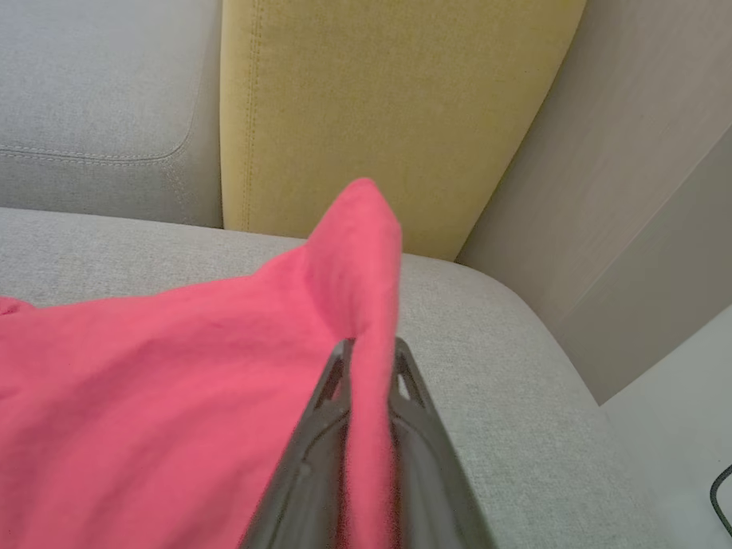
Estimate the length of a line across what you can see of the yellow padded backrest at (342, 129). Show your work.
Real span ~ 30.6 cm
Opposite edges: (221, 129), (526, 129)
Span in pixels = 526 - 221 = 305 px
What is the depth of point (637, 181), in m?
0.323
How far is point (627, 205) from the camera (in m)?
0.333
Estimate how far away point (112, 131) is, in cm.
41.5
